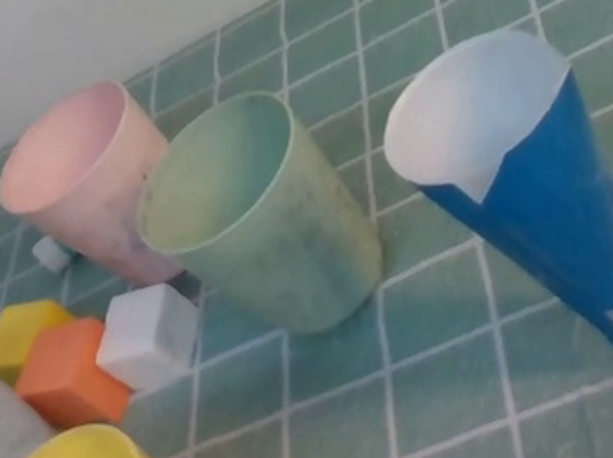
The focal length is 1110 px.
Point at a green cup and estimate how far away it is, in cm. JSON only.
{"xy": [266, 206], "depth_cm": 42.0}
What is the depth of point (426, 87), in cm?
34.9
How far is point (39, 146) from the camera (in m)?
0.57
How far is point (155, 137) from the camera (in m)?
0.54
